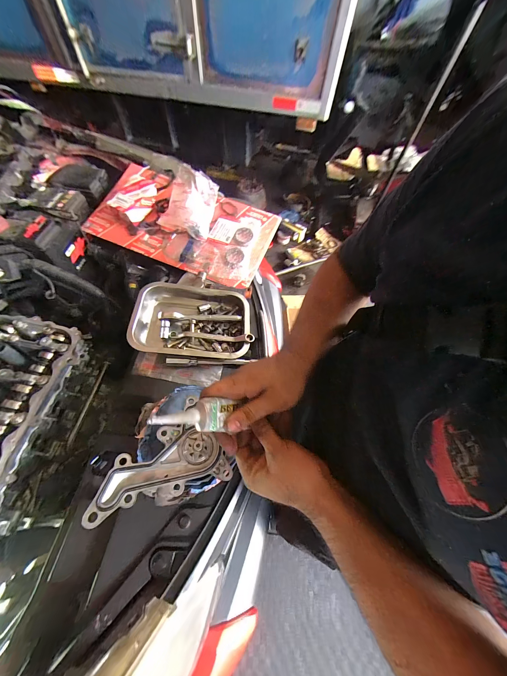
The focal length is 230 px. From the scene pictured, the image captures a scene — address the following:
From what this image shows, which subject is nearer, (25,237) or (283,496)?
(283,496)

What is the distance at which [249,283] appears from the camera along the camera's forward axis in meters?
0.647

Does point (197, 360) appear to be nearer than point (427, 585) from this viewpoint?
No

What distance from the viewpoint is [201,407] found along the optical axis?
23.6 centimetres

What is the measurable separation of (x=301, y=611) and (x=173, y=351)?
529 mm

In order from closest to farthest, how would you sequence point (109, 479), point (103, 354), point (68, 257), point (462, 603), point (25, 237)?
point (462, 603) → point (109, 479) → point (25, 237) → point (68, 257) → point (103, 354)

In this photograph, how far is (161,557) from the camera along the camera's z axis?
1.126 feet

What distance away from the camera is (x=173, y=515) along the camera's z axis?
37.8 cm

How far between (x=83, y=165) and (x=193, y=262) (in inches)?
20.67

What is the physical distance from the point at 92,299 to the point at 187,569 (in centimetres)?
69.2

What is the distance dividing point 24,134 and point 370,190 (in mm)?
2299

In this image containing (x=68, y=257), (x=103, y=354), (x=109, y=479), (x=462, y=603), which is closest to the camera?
(x=462, y=603)

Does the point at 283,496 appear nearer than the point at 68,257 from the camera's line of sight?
Yes

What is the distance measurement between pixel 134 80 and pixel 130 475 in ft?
7.804

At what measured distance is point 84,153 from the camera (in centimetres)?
78.5

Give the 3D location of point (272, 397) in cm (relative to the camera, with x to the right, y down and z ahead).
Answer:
(2.1, 6.5, 25.5)

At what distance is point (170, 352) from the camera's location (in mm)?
482

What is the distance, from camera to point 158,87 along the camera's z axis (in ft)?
5.038

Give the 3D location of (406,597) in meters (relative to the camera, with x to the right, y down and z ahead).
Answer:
(0.134, 0.226, 0.203)

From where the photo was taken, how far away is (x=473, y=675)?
0.169 meters

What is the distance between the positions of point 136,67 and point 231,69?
69.9cm

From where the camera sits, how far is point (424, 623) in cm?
19.0

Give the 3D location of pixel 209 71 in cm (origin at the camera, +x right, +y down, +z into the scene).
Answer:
(-26.6, -159.6, 139.4)
